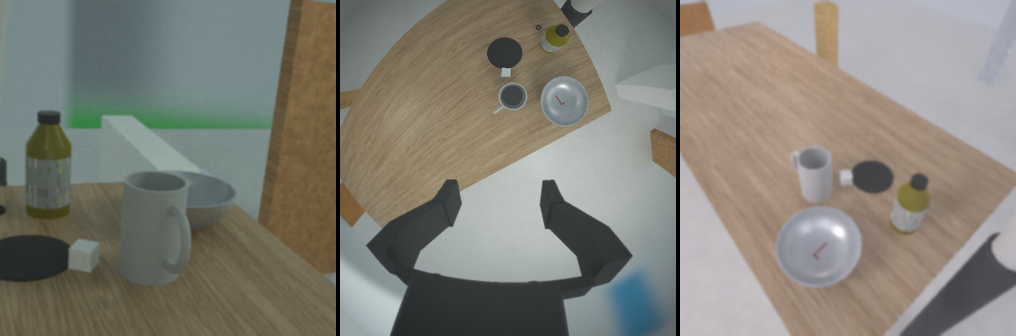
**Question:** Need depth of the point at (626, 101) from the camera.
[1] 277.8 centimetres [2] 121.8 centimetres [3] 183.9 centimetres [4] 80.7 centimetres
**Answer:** [2] 121.8 centimetres

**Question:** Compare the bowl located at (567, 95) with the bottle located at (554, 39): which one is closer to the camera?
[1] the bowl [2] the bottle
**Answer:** [2] the bottle

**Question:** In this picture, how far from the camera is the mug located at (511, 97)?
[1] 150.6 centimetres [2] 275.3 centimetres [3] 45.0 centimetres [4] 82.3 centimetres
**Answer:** [3] 45.0 centimetres

